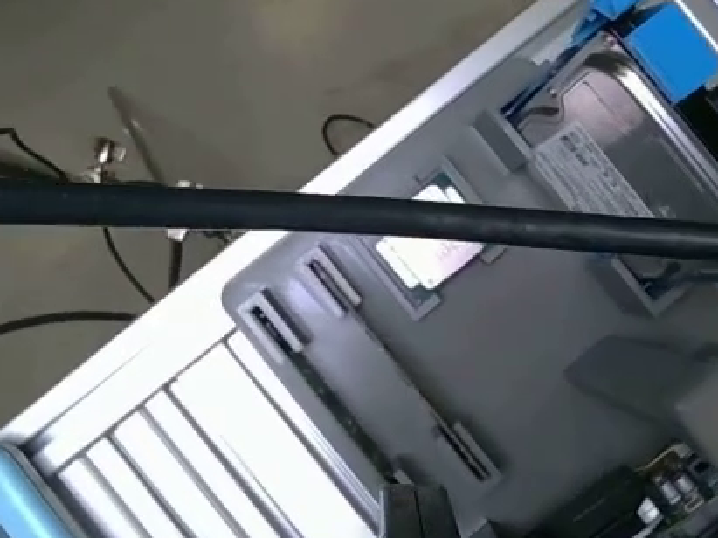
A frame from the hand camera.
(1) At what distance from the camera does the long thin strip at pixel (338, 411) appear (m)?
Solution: ~0.344 meters
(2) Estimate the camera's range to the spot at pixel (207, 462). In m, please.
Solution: ~0.366 meters
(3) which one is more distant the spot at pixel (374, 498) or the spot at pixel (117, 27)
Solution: the spot at pixel (117, 27)
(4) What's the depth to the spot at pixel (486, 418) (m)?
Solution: ~0.355 meters
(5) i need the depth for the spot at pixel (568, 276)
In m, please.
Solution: ~0.357 meters
